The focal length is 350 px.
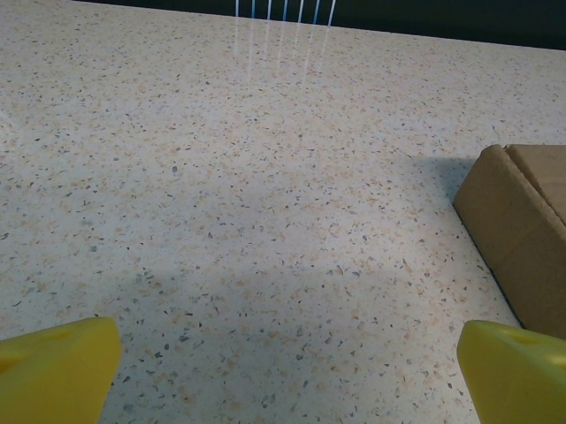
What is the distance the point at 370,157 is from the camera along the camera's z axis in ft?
0.827

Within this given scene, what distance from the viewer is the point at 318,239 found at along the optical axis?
0.200 m

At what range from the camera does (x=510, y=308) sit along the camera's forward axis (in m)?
0.186

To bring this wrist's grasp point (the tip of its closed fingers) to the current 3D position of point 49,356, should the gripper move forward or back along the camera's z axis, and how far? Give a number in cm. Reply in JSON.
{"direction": "back", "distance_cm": 2.4}

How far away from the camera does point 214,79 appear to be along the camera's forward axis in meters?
0.294

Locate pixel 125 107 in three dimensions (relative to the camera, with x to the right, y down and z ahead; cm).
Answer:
(-11.7, -7.8, 25.4)

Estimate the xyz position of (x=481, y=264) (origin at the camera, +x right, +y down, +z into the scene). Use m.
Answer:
(0.118, 0.032, 0.203)

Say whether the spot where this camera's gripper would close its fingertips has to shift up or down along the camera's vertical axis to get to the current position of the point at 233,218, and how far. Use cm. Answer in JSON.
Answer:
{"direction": "up", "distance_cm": 3.0}

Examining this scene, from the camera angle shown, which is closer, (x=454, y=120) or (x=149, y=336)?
(x=149, y=336)

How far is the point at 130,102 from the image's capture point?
10.19 inches

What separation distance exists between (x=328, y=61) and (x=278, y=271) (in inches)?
9.56

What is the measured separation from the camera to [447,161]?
0.857 feet

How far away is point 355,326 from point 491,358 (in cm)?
9.4

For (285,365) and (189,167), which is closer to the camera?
(285,365)

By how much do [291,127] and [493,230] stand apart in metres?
0.153

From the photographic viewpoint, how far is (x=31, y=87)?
256 millimetres

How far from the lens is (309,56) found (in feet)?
1.121

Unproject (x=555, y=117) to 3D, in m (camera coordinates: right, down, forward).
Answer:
(0.261, -0.091, 0.326)

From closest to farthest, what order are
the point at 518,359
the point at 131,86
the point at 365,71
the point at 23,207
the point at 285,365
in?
the point at 518,359 → the point at 285,365 → the point at 23,207 → the point at 131,86 → the point at 365,71

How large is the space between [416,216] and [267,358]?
13.0 centimetres

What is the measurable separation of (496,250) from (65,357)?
0.207m

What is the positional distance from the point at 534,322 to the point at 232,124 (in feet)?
0.725

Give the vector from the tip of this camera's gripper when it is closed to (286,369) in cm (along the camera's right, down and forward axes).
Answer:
(0.1, 3.6, 5.9)

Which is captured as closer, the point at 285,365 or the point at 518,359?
the point at 518,359

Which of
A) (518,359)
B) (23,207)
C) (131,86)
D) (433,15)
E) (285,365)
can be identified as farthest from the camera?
(433,15)

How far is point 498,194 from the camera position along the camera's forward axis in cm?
19.1

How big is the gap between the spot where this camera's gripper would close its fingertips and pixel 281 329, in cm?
7.3
